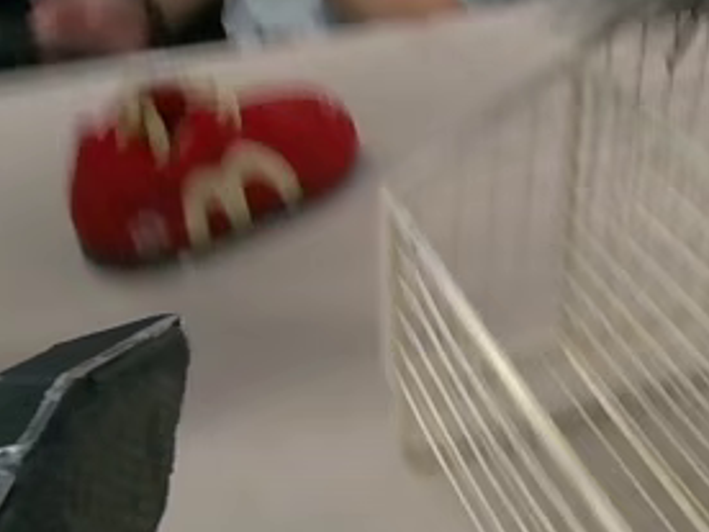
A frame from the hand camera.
### What is the Euclidean distance between the spot at (137,109) and the spot at (309,173)?
[1] 17.2 cm [2] 74.5 cm [3] 35.8 cm [4] 8.2 cm
[4]

### Is the spot at (260,50) more than 30 cm from where the picture was taken?
[1] Yes [2] No
[1]

### Would you say the spot at (86,160) or the spot at (163,386) is farther from the camera?
[1] the spot at (86,160) [2] the spot at (163,386)
[1]

### Depth of the spot at (101,237) from the viewer?
[1] 45.1 cm [2] 4.6 cm [3] 9.8 cm [4] 21.1 cm
[1]

### How far from the camera would you say the spot at (109,212) is?
[1] 27.2 cm [2] 44.8 cm
[2]

